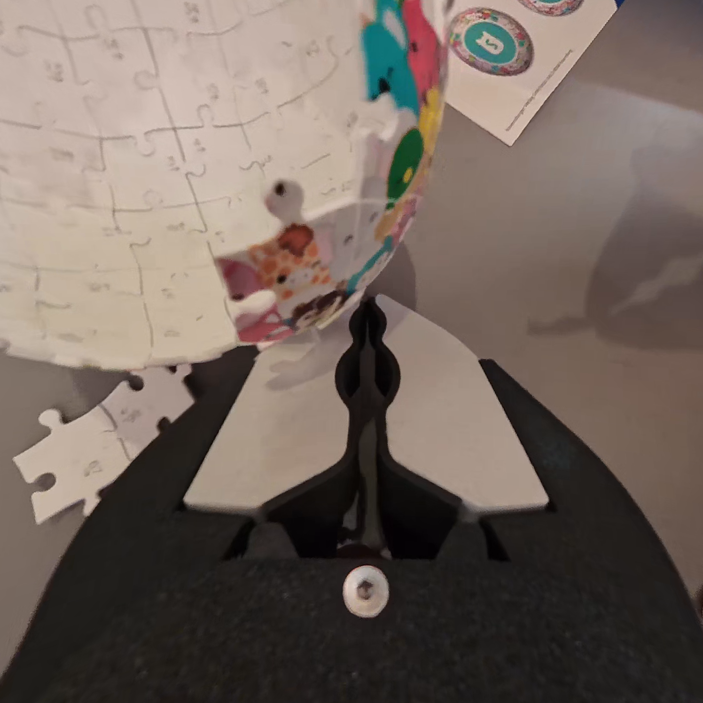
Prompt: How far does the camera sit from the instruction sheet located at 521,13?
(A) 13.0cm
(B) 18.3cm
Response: (B) 18.3cm

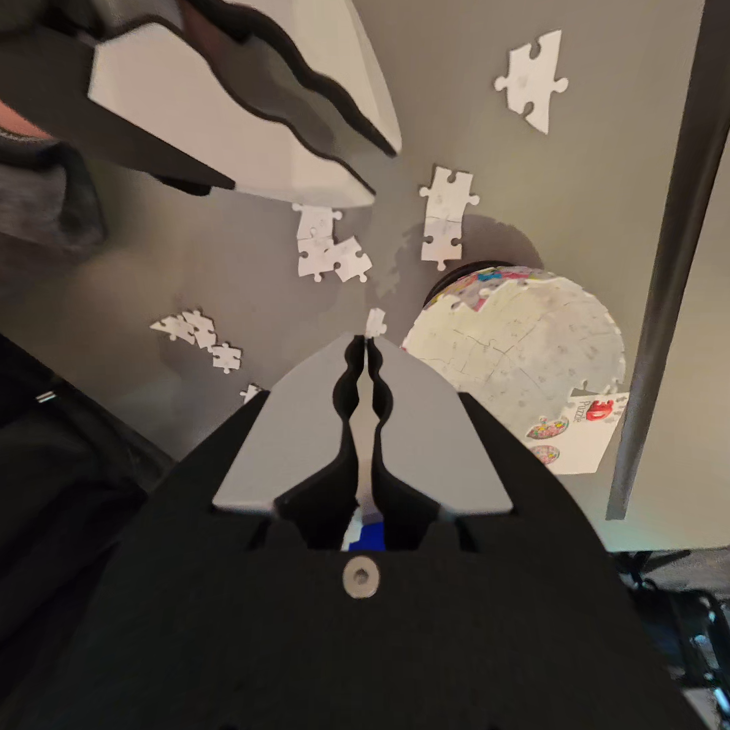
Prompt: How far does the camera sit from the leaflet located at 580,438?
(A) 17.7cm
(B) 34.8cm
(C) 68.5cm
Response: (B) 34.8cm

